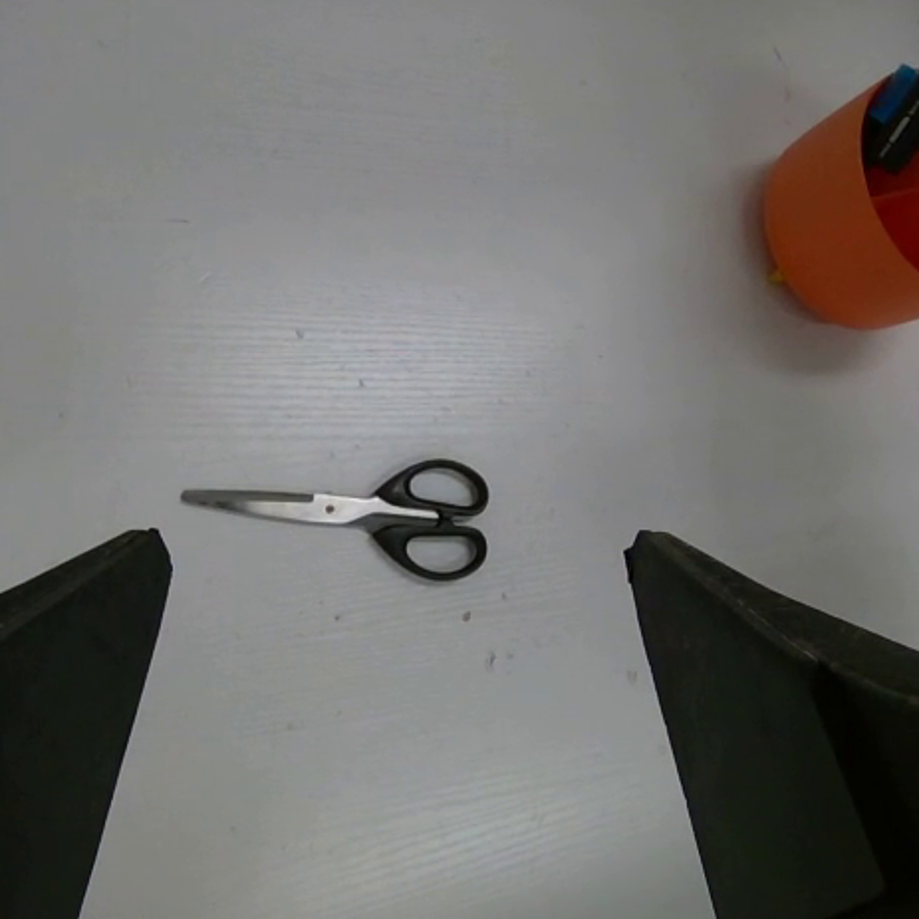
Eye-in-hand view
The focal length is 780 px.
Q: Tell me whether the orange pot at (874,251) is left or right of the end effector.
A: Aligning the TCP with the orange pot at (874,251) requires a shift to the right.
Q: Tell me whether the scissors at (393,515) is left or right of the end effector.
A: Aligning the TCP with the scissors at (393,515) requires a shift to the left.
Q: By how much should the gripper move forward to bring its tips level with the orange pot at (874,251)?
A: The forward offset of the orange pot at (874,251) from the gripper's fingertips along the tool axis is 29.8 centimeters.
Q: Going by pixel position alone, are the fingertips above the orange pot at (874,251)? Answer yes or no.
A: No.
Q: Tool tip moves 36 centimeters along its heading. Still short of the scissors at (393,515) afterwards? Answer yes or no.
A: no
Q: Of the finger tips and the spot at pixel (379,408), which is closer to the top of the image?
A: The spot at pixel (379,408) is closer to the top edge than the finger tips.
